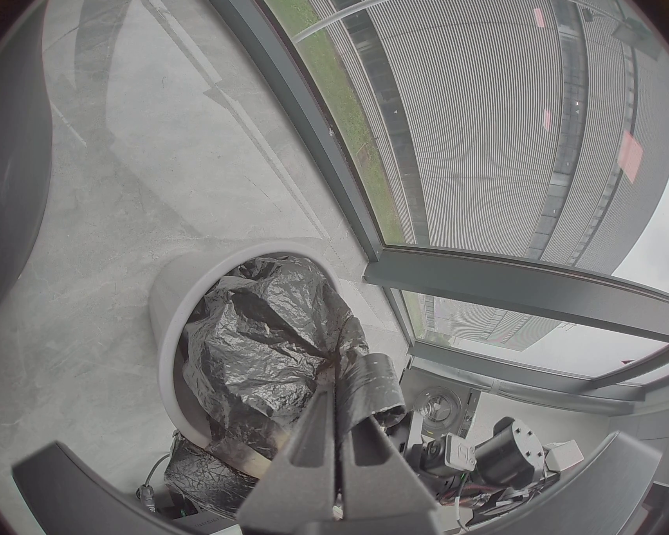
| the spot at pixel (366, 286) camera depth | 813 millimetres. |
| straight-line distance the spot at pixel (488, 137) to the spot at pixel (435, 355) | 1852 millimetres. |
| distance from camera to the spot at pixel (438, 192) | 518 millimetres. |
